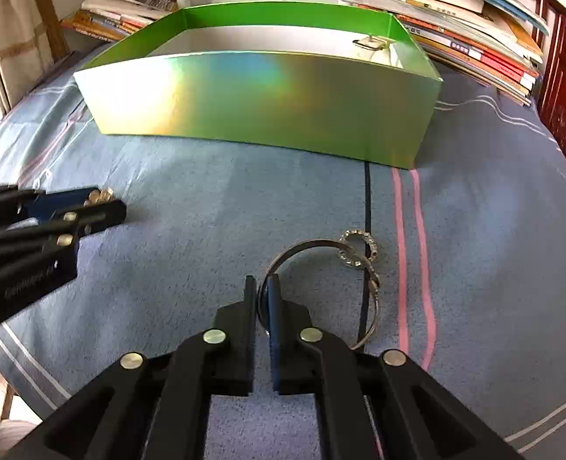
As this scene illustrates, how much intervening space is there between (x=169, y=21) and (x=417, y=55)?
292 millimetres

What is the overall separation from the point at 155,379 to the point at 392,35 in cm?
35.2

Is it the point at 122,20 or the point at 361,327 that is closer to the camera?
the point at 361,327

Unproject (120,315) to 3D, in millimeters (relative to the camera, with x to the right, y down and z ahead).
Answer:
(-87, 48, 122)

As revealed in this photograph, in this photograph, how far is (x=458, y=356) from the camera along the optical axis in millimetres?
109

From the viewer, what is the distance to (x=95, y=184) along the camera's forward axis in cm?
17.6

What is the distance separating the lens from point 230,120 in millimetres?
174

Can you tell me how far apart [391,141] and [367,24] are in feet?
0.67

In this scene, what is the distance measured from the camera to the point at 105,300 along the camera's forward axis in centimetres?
12.6

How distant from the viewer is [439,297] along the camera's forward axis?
0.418 feet

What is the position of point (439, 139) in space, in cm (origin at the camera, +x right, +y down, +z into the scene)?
(13.6, -7.5, 19.5)

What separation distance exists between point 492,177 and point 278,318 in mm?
211

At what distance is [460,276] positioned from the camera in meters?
0.13

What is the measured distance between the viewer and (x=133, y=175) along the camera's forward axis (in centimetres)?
17.9

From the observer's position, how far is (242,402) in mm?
102

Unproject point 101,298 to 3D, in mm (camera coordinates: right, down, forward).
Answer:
(-103, 41, 127)

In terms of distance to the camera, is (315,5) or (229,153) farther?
(315,5)

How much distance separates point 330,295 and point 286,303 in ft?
0.13

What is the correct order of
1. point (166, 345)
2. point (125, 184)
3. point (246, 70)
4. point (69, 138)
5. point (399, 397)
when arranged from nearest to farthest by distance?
point (399, 397), point (166, 345), point (246, 70), point (125, 184), point (69, 138)

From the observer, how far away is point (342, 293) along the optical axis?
132mm

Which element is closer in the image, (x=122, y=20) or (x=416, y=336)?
(x=416, y=336)

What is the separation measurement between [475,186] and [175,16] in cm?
38.4

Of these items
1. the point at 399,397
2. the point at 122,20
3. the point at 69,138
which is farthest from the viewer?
the point at 122,20
